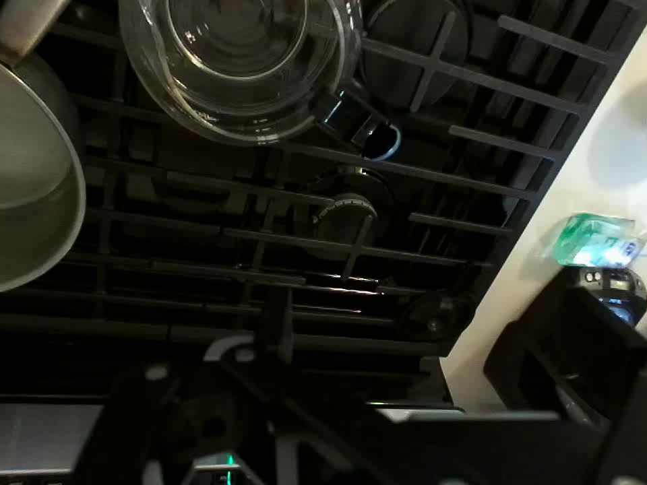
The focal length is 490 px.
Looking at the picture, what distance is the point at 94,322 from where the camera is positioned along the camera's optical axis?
1.741 feet

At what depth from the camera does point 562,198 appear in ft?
1.961

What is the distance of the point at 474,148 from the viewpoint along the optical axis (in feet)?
1.728

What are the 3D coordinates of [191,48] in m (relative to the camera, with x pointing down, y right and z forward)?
(-0.148, -0.101, 0.381)

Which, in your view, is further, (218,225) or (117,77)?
(218,225)

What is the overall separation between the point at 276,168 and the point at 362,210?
10.6 cm

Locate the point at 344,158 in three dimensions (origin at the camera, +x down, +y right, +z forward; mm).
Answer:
(-82, 21, 485)

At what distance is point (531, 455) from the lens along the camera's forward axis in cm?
8.6

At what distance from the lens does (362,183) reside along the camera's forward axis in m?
0.522

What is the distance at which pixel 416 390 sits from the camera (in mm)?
691

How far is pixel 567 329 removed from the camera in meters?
0.152

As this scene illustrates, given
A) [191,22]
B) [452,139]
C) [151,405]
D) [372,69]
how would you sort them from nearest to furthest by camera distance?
[151,405], [191,22], [372,69], [452,139]

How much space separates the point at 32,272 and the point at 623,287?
683 millimetres

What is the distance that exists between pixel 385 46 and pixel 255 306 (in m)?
0.308

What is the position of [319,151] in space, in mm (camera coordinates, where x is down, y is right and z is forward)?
(-86, -4, 467)

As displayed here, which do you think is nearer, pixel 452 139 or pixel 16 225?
pixel 16 225

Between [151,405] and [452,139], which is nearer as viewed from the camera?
[151,405]

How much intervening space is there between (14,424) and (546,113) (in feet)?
2.158

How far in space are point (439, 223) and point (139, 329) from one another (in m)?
0.355

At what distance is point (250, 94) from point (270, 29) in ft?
0.169

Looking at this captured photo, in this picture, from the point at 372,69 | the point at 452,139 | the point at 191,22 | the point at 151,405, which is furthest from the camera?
the point at 452,139

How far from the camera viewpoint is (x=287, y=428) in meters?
0.092

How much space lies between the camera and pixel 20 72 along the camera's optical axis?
0.931ft
